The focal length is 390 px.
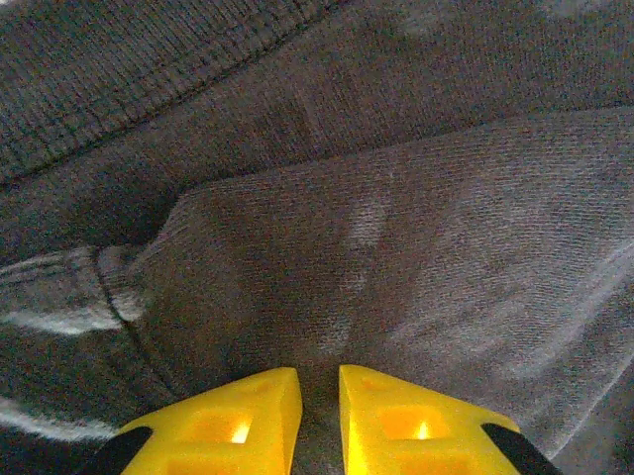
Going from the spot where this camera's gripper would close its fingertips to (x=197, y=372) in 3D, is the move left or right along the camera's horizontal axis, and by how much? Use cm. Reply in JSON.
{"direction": "left", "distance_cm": 2.6}

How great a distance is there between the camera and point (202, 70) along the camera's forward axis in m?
0.069

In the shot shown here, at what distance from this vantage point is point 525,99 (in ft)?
0.288

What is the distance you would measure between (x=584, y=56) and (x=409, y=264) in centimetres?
6.2

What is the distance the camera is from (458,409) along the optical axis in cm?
6.8

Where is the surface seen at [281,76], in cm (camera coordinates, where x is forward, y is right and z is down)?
(7.3, -0.6, -3.1)

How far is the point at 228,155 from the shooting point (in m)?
0.076

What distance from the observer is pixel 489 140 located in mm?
85

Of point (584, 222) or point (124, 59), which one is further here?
point (584, 222)

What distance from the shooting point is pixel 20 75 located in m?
0.064

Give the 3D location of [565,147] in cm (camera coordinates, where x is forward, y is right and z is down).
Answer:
(8.8, 5.8, -2.1)

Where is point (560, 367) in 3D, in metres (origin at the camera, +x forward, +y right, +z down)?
(0.109, 0.070, 0.036)

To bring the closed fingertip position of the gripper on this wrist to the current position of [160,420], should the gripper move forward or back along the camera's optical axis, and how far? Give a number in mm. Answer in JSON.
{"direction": "back", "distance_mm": 28}

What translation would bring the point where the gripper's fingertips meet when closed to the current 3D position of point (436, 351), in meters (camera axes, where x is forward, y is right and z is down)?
(0.005, 0.031, -0.007)

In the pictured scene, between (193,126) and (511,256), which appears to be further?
(511,256)

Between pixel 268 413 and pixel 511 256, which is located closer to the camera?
pixel 268 413

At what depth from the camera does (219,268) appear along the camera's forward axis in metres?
0.083

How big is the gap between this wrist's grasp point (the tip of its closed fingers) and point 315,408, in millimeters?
7

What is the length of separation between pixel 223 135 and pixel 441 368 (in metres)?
0.078

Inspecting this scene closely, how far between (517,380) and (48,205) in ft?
0.391

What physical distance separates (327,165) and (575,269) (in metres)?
0.070

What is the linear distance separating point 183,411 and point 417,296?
0.056 metres

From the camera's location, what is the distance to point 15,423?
0.252 feet

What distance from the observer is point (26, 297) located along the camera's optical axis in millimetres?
73
